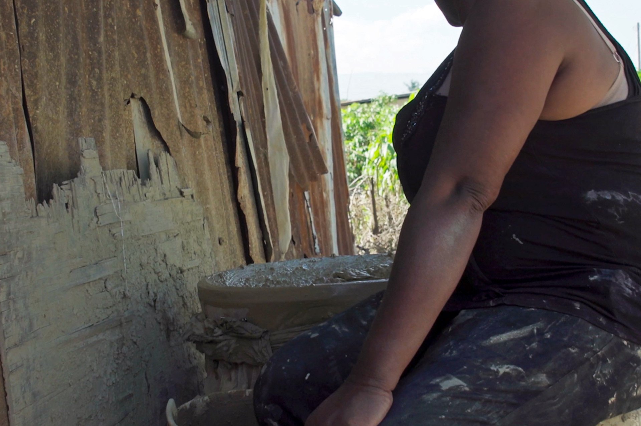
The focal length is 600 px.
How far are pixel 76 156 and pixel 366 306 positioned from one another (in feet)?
3.89

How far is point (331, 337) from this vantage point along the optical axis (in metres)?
1.41

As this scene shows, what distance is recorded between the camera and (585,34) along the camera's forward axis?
110cm

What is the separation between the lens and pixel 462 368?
1.04 metres

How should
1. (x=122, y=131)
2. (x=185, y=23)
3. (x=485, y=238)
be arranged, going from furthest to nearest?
(x=185, y=23)
(x=122, y=131)
(x=485, y=238)

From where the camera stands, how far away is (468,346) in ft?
3.54

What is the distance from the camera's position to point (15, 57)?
1.84 meters

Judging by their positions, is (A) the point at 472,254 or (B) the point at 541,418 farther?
(A) the point at 472,254

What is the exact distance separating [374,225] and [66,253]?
6250mm

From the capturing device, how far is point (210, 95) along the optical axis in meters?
2.91

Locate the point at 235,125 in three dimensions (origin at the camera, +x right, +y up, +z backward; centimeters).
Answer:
(-43, 44, -300)

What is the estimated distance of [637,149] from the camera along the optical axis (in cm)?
117

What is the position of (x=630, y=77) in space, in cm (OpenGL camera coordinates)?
(62, 27, -119)

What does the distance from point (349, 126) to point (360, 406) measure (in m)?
9.90

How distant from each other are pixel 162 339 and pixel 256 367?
572 mm

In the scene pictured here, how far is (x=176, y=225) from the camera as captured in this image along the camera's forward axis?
8.20 feet

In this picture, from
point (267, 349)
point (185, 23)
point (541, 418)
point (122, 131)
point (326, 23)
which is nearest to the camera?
point (541, 418)

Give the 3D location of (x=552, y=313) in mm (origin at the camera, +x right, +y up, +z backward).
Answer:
(422, -183, -1086)

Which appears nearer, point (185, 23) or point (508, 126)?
point (508, 126)

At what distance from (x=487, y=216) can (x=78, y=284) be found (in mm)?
1380

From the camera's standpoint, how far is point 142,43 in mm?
2426

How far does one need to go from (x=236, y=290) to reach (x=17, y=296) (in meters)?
0.64

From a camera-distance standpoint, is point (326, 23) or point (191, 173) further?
point (326, 23)
